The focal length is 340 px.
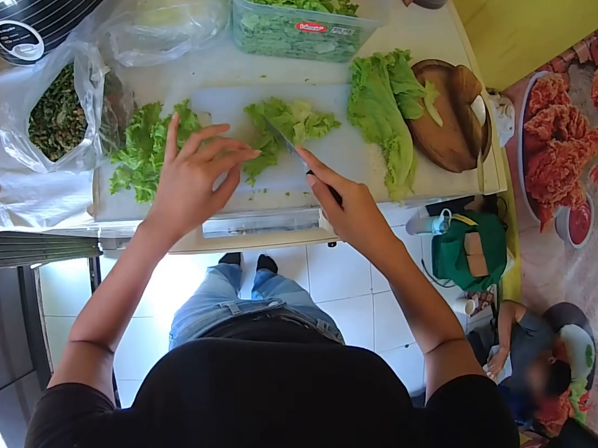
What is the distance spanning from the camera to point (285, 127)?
42.7 centimetres

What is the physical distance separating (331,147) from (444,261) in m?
1.199

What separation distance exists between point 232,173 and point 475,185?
1.328ft

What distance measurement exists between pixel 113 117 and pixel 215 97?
141mm

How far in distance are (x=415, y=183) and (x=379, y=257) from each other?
16.7 cm

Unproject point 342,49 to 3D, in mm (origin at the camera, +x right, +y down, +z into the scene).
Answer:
(70, -244, 427)

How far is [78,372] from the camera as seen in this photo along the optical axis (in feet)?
0.881

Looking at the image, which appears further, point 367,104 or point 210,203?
point 367,104

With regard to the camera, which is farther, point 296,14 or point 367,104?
point 367,104

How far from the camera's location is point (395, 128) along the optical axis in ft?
1.512

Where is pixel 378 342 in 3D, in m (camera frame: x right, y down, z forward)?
(0.376, 0.541, 1.436)

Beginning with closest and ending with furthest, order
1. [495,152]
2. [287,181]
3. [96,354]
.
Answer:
[96,354] < [287,181] < [495,152]

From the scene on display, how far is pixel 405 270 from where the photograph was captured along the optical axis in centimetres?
38.1

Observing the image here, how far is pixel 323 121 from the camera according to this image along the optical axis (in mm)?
435

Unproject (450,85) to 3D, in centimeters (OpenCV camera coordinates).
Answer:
(26.4, -22.1, 48.7)

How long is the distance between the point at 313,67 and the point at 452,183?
28.6 cm

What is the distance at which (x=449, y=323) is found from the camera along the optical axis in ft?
1.298

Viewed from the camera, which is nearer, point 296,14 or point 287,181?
point 296,14

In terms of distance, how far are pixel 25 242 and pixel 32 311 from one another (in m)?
0.615

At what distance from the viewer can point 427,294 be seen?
38.7 cm

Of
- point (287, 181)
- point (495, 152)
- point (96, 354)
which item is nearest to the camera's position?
point (96, 354)

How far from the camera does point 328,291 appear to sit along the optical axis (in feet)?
4.555

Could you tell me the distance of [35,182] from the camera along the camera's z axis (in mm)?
352
